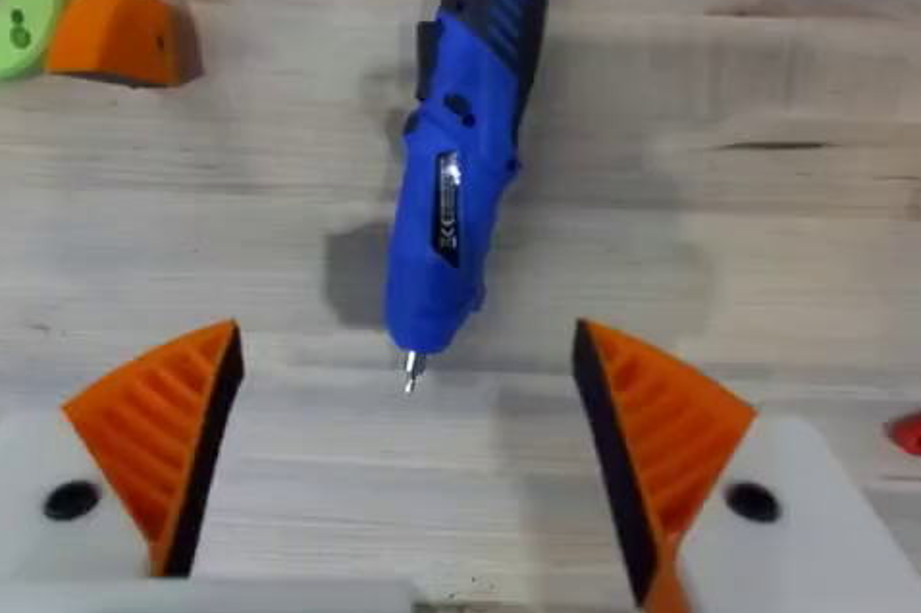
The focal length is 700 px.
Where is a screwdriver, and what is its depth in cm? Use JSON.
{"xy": [478, 43], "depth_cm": 30.0}
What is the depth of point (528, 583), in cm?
40.8
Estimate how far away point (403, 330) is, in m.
0.334
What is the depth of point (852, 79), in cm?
33.3
